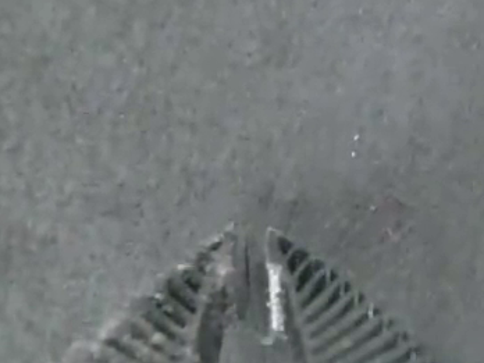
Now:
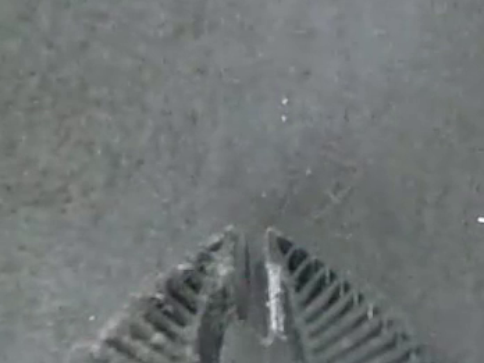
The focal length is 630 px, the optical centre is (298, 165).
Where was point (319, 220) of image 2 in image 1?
[375, 255]
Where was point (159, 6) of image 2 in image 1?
[248, 37]
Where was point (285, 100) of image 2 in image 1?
[356, 137]
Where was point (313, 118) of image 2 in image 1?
[380, 157]
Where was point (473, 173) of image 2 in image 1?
out of view
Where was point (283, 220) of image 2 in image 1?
[341, 251]
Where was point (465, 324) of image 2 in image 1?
out of view
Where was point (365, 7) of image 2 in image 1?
[440, 55]
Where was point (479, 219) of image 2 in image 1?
out of view
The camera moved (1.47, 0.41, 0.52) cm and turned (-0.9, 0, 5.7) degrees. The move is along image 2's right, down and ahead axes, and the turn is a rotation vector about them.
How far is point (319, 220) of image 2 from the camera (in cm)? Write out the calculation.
Same point in image 1: (375, 255)
Lens distortion: small
With the camera's turn undone = (375, 255) rotated by (0.9, 0, -5.7) degrees = (383, 237)
Shift in x = 383 - 319 = 64 px
Pixels from centre = 383 - 298 = 85 px
Depth = (focal length * move right - pixels from centre * move ahead) / shift = (630 * 1.47 - 85 * 0.52) / 64 = (926.1 - 44.2) / 64 = 881.9 / 64 = 13.8 cm
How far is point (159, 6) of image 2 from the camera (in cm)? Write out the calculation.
Same point in image 1: (248, 37)
Lens distortion: small
With the camera's turn undone = (248, 37) rotated by (0.9, 0, -5.7) degrees = (235, 32)
Shift in x = 235 - 159 = 76 px
Pixels from centre = 235 - 298 = -63 px
Depth = (focal length * move right - pixels from centre * move ahead) / shift = (630 * 1.47 - (-63) * 0.52) / 76 = (926.1 - (-32.76)) / 76 = 958.86 / 76 = 12.6 cm
